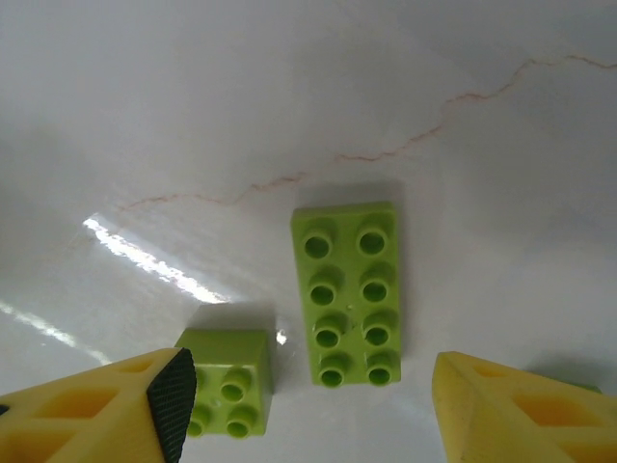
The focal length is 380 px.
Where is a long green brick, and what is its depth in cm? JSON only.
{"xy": [347, 294], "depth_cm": 12.0}
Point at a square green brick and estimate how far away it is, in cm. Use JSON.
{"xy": [227, 381], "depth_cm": 12.4}
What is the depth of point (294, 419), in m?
0.155
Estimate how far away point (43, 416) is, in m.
0.063
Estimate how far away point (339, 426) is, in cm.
15.4
